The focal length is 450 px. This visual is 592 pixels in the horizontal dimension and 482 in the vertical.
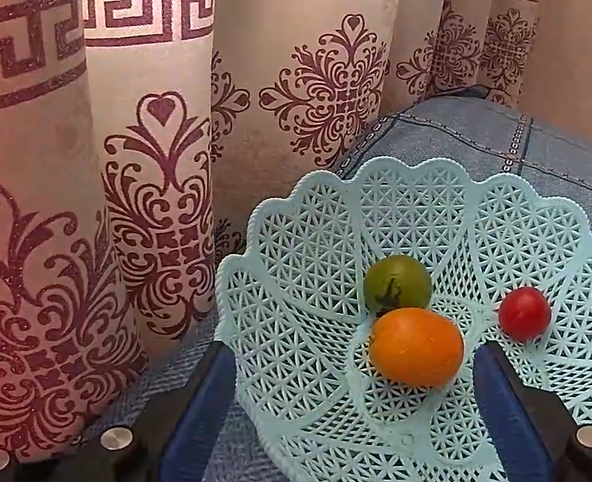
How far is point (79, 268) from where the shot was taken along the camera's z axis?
0.458 ft

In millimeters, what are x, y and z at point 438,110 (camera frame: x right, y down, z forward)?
(148, -139, 443)

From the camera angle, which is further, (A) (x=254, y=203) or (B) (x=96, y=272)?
(A) (x=254, y=203)

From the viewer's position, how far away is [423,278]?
0.213m

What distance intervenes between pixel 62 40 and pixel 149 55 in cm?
5.7

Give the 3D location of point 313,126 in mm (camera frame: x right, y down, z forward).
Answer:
(13, -98, 374)

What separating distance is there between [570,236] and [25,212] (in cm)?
26.3

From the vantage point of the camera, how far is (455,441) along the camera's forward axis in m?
0.173

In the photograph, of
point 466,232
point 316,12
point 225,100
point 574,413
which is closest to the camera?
point 574,413

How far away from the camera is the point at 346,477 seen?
142 millimetres

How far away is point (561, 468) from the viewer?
63 millimetres

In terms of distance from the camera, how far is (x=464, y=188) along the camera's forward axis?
253 mm

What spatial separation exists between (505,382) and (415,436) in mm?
101

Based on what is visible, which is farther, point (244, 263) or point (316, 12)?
point (316, 12)

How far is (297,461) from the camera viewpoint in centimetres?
12.8

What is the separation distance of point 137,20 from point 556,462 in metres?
0.180

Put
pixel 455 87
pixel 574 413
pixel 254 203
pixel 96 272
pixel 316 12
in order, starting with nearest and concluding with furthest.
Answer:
pixel 96 272
pixel 574 413
pixel 316 12
pixel 254 203
pixel 455 87

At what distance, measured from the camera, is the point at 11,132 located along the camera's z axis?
3.97 inches

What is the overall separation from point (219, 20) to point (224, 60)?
0.113 ft

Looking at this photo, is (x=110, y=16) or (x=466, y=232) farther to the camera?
(x=466, y=232)

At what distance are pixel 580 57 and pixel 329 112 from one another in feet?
2.965

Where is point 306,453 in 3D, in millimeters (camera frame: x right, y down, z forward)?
(2, 73, 143)

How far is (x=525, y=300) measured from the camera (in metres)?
0.209
